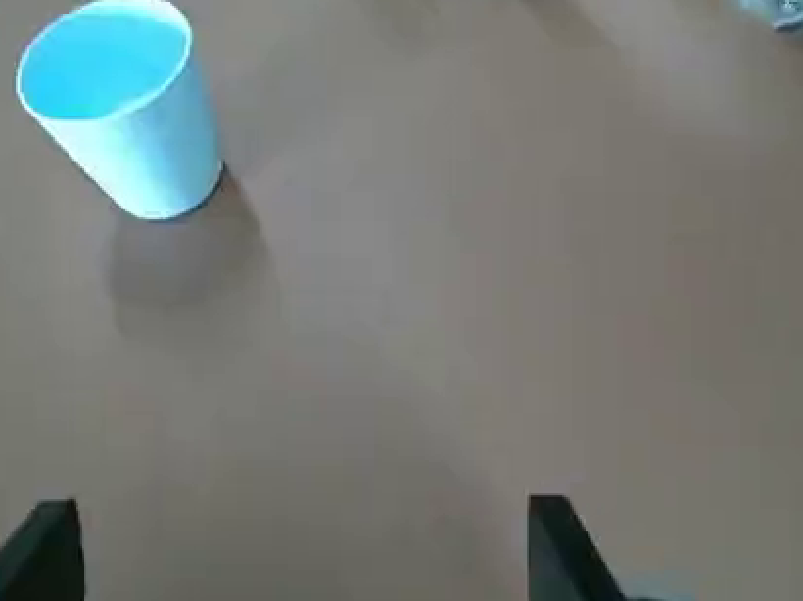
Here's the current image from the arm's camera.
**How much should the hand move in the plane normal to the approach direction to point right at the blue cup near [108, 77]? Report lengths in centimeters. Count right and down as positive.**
-10.8, -10.6

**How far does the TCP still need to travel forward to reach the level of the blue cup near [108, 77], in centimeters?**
21.6

